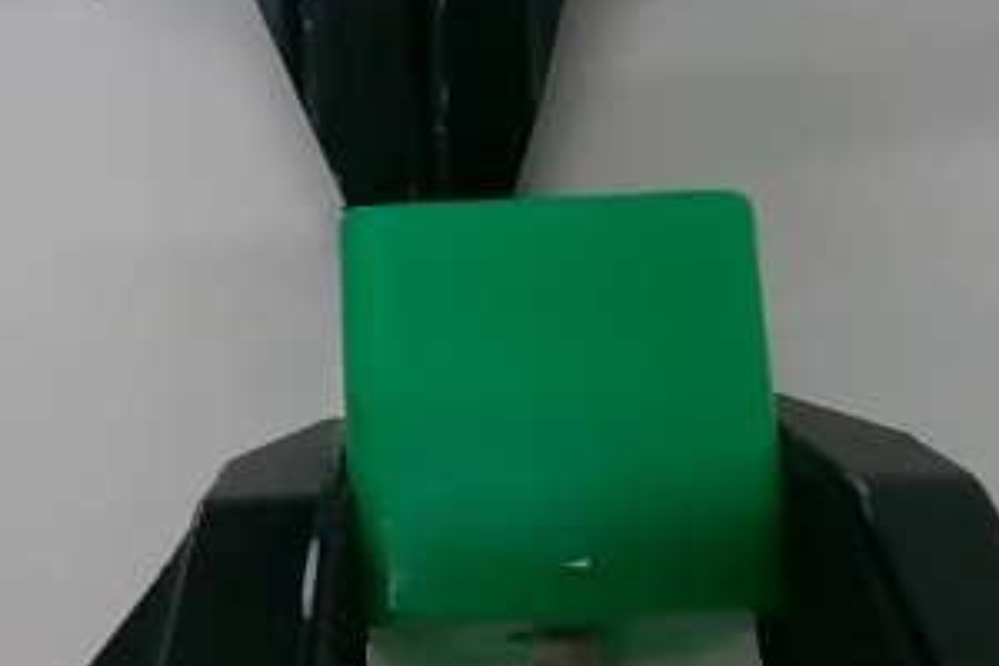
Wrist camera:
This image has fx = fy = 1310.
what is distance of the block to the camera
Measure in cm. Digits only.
8.1
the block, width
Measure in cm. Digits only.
2.7
